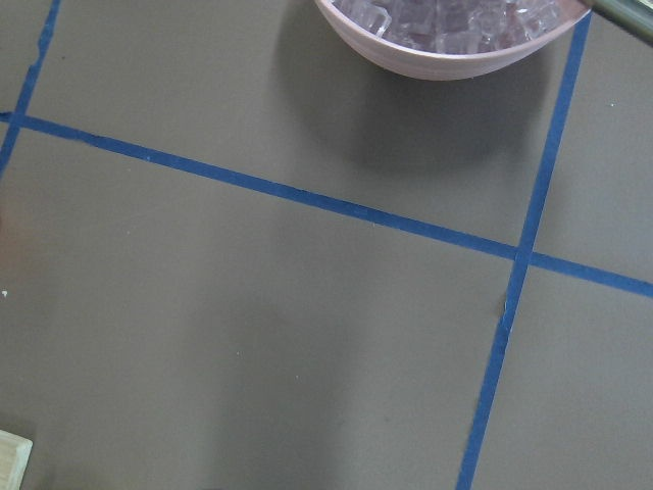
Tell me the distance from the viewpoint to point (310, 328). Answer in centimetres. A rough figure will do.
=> 34 centimetres
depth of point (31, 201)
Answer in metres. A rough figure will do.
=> 0.36 metres
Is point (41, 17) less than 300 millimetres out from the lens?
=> Nope
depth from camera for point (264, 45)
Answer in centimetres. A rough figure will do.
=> 36 centimetres
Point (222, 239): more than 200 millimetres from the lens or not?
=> Yep
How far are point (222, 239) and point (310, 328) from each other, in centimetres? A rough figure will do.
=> 9 centimetres
